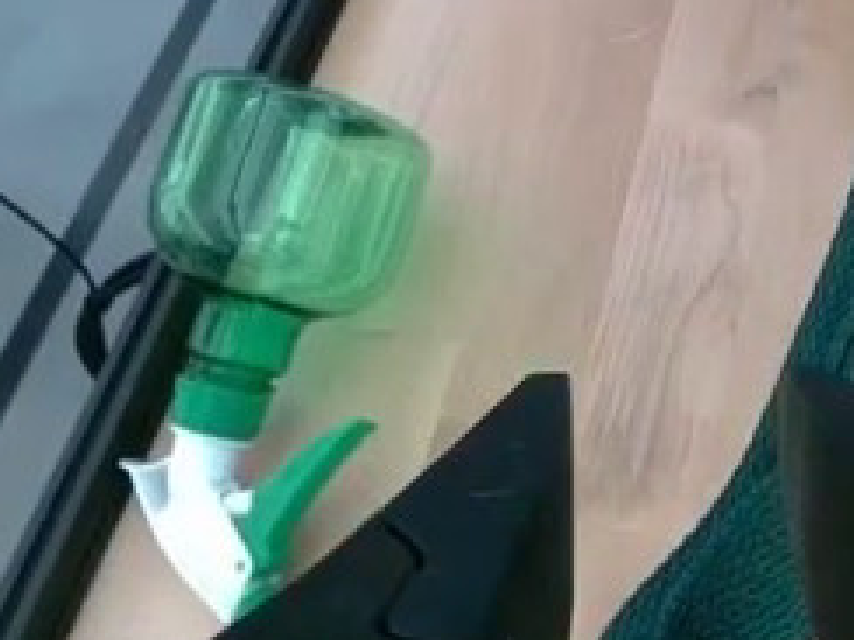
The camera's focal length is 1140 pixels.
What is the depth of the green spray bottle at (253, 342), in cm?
35.8
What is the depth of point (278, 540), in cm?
34.7
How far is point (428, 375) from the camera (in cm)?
38.1
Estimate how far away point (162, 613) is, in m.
0.364
